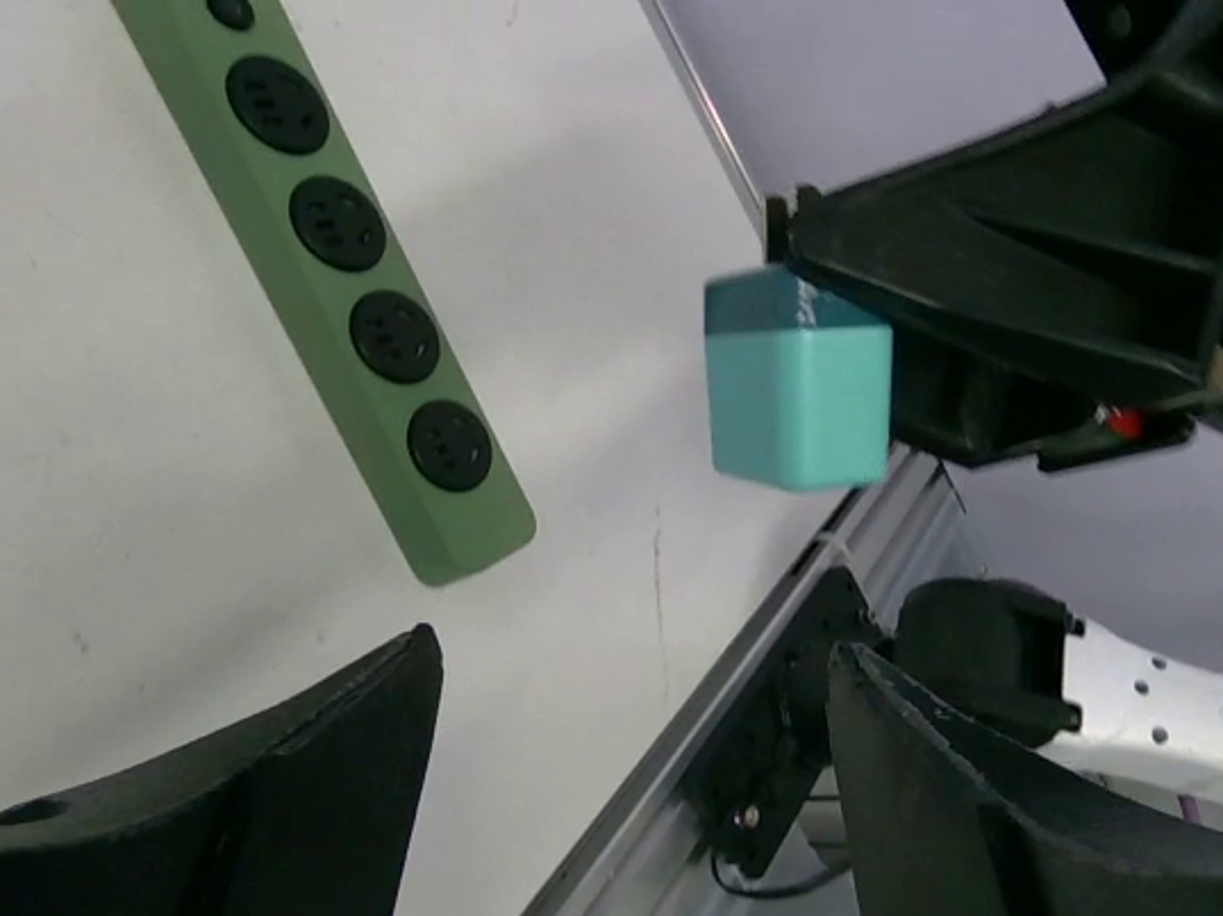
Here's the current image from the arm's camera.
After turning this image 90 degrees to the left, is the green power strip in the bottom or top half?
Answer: Bottom.
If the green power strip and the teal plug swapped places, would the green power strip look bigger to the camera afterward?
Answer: Yes.
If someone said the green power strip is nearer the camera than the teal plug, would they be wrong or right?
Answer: Wrong.
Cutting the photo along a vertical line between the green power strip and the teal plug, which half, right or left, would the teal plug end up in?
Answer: Right.
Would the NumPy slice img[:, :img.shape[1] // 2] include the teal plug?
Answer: No.
